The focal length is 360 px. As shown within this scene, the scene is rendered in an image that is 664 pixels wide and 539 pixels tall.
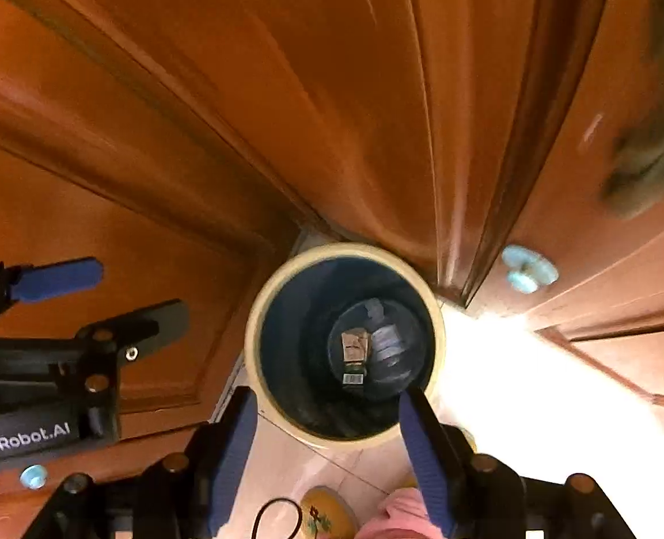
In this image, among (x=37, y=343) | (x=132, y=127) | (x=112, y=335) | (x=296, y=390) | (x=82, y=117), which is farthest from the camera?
(x=296, y=390)

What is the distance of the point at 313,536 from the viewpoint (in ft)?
1.660

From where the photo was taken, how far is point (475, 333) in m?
0.528

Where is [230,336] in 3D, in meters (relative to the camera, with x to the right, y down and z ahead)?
(-0.175, 0.114, 0.581)

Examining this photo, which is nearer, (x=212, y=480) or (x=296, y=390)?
(x=212, y=480)

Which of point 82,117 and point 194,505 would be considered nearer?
point 194,505

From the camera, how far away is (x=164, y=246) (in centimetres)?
38.6

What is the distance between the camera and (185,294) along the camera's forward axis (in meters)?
0.448

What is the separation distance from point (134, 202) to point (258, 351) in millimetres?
250

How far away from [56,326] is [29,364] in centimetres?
24.7

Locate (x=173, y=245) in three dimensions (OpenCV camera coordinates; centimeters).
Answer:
(-19.2, -3.1, 39.7)

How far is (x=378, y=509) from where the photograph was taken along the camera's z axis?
0.509 metres

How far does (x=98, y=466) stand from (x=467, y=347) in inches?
23.11

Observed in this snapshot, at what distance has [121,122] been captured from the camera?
25.6 cm

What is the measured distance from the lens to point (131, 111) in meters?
0.258

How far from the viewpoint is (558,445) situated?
1.453 feet

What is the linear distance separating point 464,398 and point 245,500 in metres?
0.458

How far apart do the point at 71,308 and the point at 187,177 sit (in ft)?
0.624

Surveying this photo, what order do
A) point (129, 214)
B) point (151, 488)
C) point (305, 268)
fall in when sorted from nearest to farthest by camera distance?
point (151, 488)
point (129, 214)
point (305, 268)

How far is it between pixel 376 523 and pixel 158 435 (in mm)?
371

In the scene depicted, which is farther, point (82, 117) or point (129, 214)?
point (129, 214)

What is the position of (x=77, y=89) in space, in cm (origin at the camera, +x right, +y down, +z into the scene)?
(-19.9, -15.0, 19.9)

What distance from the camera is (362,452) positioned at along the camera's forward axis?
0.543 m
